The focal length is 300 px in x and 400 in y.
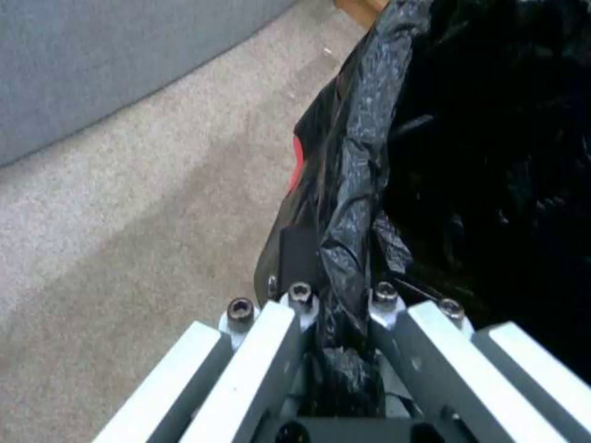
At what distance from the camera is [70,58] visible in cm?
37.2

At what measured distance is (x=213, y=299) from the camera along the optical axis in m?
0.399

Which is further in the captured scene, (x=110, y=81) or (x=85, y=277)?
(x=110, y=81)

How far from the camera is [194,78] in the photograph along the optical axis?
1.839 ft

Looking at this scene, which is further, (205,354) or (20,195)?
(20,195)

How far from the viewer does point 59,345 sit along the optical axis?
0.324 m

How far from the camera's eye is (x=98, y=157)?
43.2 cm

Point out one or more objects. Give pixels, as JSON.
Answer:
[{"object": "black liner", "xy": [345, 271]}, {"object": "crinkled black bag", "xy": [468, 153]}]

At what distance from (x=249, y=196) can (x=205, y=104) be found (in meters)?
0.165

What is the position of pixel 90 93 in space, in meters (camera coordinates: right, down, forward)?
(-0.288, -0.135, 0.417)

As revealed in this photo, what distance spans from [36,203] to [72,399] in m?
0.197

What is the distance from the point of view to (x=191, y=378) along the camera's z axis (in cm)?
7.0

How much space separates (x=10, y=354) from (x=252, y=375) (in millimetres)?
381

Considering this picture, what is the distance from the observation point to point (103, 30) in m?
0.387

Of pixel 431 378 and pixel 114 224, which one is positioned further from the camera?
pixel 114 224

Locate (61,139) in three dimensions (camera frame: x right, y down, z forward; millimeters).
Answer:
(-331, -87, 420)

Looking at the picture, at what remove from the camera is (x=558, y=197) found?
0.611 feet

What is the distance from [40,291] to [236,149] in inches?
11.95
